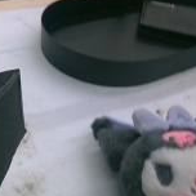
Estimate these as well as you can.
**Question:** In terms of depth, which comes first from the camera: the toy at [179, 170] or point [157, 72]?
**Answer:** The toy at [179, 170], by the look of it.

**Question:** Identify whichever of point [179, 159] and point [145, 34] lies farther from the camera.
**Answer:** The farther one is point [145, 34].

**Question:** Quick one: depth of point [19, 8]? No need to be exact.
**Answer:** Roughly 375 millimetres from the viewpoint.

